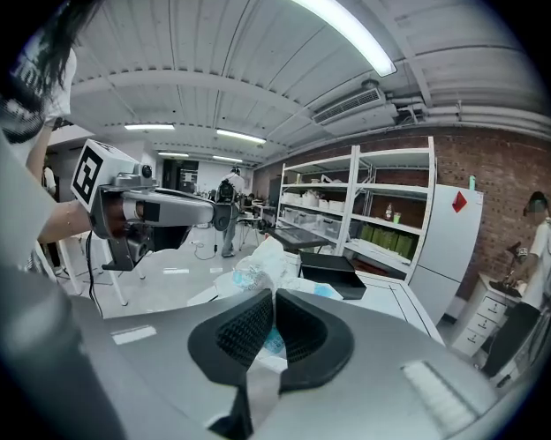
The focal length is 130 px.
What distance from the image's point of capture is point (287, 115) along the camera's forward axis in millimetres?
2488

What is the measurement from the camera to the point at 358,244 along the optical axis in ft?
5.486

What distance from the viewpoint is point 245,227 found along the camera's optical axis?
451.2cm

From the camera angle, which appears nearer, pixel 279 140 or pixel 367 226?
pixel 367 226

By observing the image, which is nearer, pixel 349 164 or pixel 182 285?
pixel 182 285

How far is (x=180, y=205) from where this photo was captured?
4.95 inches

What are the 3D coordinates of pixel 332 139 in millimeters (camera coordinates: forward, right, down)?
(2606, 1270, -1796)

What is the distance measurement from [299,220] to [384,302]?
2213 millimetres

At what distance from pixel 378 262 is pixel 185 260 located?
10.227 feet

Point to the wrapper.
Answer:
(258,264)

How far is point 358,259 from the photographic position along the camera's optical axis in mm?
2088

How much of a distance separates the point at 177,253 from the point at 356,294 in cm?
263.9

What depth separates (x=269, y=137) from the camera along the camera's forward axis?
145.79 inches

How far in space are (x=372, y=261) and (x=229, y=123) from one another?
172.81 inches

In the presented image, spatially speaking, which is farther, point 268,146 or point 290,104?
point 268,146

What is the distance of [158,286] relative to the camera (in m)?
1.207

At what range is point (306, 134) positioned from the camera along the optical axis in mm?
3270

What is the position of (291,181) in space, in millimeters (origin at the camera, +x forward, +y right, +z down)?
(3981, 498, -1186)
